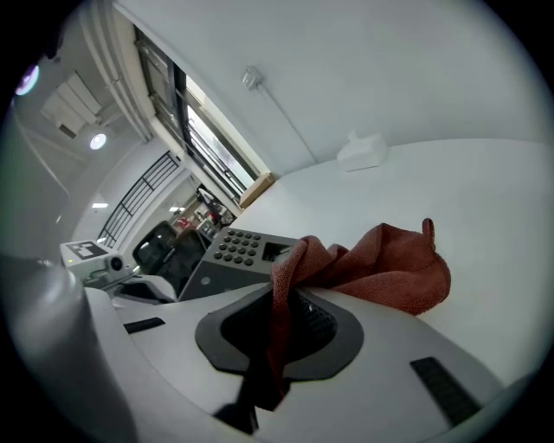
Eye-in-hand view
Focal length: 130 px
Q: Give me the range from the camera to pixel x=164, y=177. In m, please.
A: It's roughly 3.51 m from the lens.
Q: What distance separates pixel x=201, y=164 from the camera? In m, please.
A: Its depth is about 3.28 m.
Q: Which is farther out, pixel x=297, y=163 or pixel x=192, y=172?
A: The more distant is pixel x=192, y=172.
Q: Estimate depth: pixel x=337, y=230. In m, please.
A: Estimated at 0.20 m.
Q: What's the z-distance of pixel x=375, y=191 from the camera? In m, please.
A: Roughly 0.20 m.
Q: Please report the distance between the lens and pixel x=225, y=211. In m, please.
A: Pixel x=225, y=211 sits about 3.71 m away.
